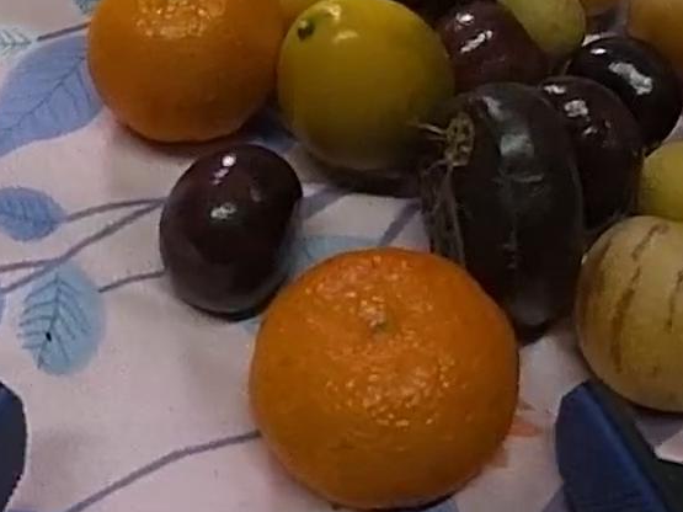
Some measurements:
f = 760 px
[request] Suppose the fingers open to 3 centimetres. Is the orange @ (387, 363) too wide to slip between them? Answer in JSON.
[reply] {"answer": true}
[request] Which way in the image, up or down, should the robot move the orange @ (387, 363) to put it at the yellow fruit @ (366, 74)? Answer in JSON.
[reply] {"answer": "up"}
